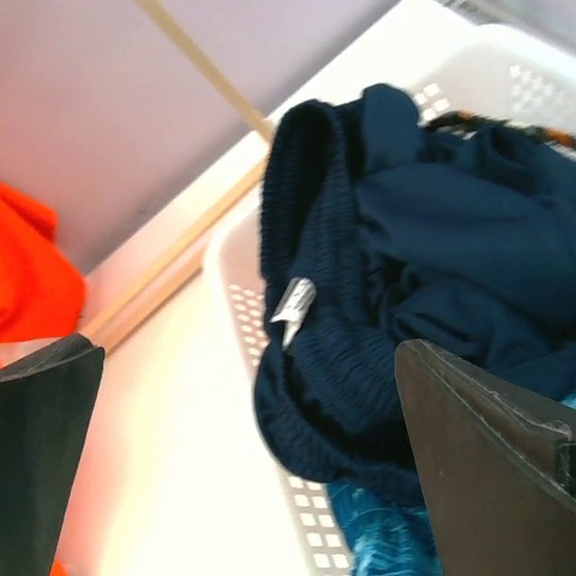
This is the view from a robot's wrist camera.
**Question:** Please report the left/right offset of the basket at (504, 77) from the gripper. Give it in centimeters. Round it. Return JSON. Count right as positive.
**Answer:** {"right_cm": 16}

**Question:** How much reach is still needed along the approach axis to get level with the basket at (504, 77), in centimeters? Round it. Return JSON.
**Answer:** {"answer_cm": 24}

